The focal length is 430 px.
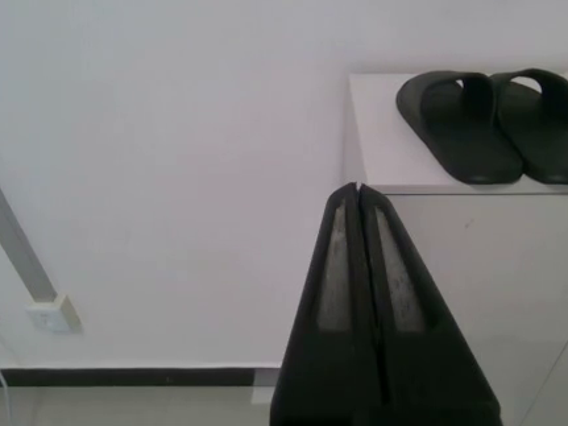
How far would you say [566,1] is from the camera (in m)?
0.49

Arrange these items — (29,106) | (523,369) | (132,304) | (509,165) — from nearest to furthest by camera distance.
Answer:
(509,165) → (523,369) → (29,106) → (132,304)

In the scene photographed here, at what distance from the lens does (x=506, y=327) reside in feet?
1.41

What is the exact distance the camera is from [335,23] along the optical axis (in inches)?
20.28

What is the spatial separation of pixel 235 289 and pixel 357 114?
0.45m

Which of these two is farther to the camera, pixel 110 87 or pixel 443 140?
pixel 110 87

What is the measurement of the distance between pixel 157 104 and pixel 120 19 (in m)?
0.11

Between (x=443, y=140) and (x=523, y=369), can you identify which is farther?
(x=523, y=369)

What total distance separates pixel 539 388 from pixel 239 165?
0.50m

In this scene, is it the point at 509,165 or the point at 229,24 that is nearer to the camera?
the point at 509,165

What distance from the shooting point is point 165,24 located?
52.5 cm

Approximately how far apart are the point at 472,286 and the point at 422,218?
0.11 meters

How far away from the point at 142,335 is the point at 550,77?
807mm

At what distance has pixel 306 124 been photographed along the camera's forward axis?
0.59 meters

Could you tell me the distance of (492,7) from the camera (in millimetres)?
495

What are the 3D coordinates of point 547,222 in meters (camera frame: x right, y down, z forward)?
(0.223, 0.008, 0.342)

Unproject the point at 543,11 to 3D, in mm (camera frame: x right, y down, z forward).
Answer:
(318, -248, 495)

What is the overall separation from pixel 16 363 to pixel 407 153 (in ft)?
3.10

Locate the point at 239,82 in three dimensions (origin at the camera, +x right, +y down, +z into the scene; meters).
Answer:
(-0.057, -0.169, 0.561)

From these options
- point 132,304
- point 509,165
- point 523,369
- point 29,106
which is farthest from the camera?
point 132,304

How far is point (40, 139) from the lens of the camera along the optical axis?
0.62 metres

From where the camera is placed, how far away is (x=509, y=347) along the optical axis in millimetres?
454

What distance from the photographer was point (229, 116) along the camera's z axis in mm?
589
